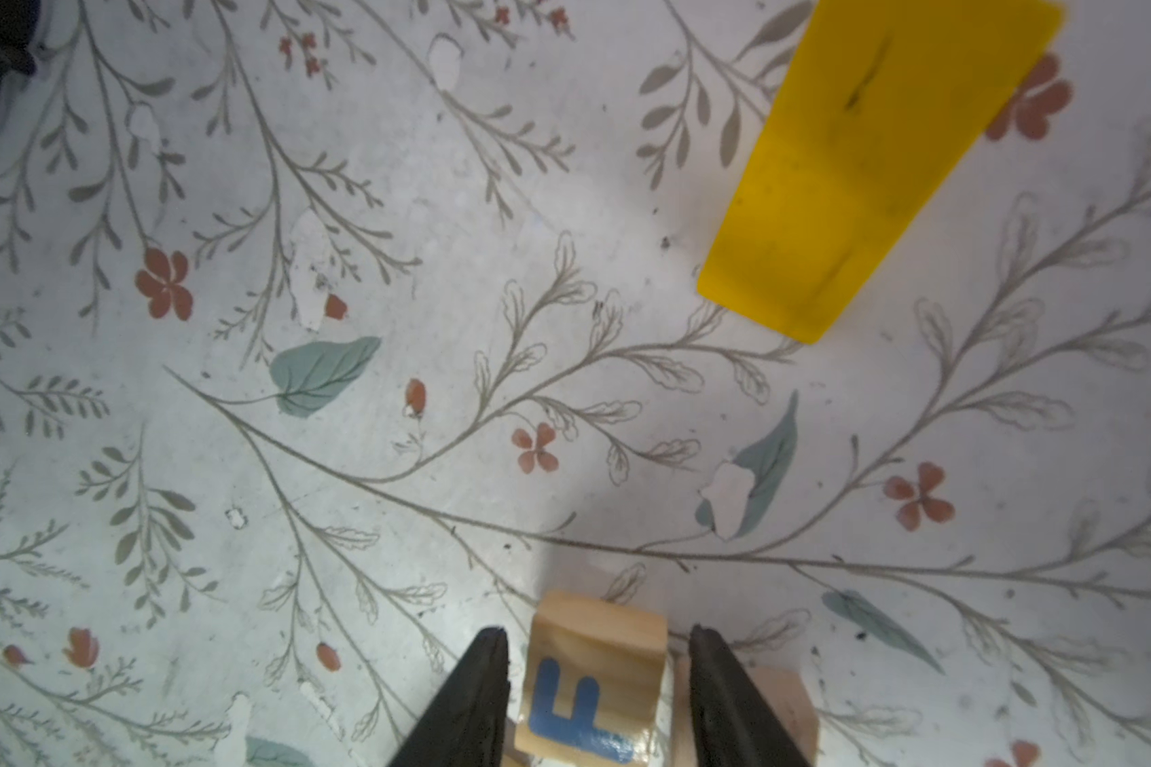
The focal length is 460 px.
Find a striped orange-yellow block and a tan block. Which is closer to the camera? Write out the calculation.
Striped orange-yellow block: at (904, 72), depth ≈ 6.5 cm
Tan block: at (596, 654), depth ≈ 9.8 cm
Compare the depths: 6.5 < 9.8
Closer: striped orange-yellow block
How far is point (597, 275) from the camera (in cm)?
10.7
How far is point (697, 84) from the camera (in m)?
0.101
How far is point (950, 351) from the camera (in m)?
0.098
